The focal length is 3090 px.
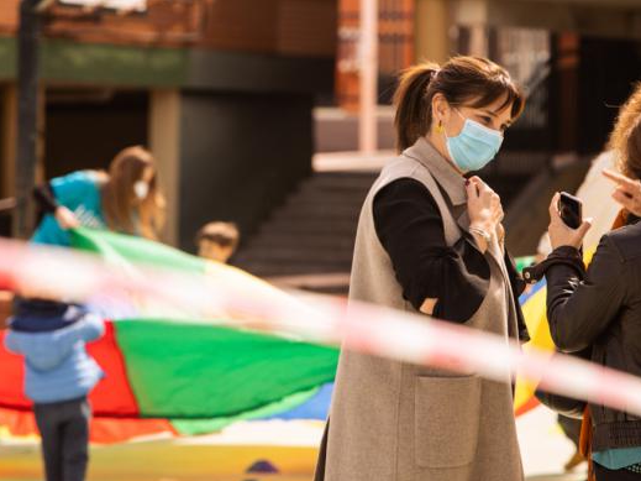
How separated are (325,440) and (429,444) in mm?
525

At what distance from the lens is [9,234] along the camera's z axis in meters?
31.6

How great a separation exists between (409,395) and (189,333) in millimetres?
7616

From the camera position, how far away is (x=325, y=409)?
1562 centimetres

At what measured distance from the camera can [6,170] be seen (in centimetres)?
3358

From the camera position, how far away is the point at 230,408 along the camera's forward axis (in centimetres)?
1569

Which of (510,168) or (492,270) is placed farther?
(510,168)

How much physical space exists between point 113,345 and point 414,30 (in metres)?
15.4

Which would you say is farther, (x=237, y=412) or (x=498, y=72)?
(x=237, y=412)

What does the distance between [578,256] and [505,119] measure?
598mm

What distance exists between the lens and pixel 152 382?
1567 centimetres

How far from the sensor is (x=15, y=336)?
13720 millimetres

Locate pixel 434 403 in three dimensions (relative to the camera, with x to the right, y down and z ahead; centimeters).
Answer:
(29, 42, 798)

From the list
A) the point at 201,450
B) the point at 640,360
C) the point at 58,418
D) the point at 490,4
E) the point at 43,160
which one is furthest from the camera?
the point at 43,160

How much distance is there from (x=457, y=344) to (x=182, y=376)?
26.1 ft

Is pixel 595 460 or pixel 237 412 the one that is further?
pixel 237 412

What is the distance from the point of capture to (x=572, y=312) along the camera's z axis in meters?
7.58

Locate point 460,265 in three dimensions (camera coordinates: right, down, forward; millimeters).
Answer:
(350, 62, 7760)

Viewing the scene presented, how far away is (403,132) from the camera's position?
8.63m

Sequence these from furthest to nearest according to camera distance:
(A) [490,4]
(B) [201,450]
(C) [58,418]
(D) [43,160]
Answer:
(D) [43,160], (A) [490,4], (B) [201,450], (C) [58,418]

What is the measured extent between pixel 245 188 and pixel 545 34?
634cm

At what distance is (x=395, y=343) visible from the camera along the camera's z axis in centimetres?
781

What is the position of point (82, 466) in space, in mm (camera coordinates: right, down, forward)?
(-1067, 1012, 13851)
